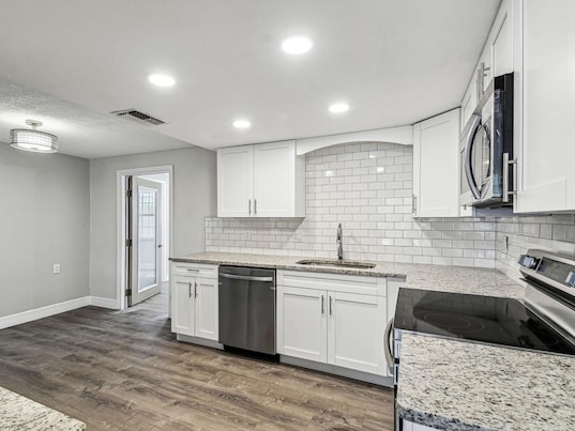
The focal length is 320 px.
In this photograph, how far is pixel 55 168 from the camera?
14.6 feet

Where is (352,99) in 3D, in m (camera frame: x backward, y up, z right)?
(-2.37, 0.83, 0.46)

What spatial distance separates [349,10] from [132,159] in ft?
13.8

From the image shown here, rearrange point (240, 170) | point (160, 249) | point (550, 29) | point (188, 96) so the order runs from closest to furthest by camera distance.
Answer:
point (550, 29), point (188, 96), point (240, 170), point (160, 249)

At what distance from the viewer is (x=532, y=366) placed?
947mm

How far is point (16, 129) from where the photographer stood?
2940 millimetres

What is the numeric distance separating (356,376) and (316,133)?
223 centimetres

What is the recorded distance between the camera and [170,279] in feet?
11.7

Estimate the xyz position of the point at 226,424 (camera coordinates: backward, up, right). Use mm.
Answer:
(-2116, -1380, -407)

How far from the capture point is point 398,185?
10.5 feet

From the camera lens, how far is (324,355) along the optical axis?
283 cm

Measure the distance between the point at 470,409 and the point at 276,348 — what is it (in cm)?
249

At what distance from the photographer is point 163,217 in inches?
279

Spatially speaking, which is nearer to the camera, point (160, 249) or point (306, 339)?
point (306, 339)

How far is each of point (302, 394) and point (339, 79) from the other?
2284mm

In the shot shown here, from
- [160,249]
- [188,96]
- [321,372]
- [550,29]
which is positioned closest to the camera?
[550,29]

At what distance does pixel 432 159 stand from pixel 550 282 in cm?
155

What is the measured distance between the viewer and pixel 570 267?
1250 millimetres

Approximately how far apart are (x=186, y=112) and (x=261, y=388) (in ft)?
7.54

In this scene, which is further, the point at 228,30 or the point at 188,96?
the point at 188,96

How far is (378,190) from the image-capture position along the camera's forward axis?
328 cm

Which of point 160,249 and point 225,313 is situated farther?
point 160,249

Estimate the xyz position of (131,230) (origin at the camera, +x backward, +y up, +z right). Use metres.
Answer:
(-4.84, -0.23, -2.41)
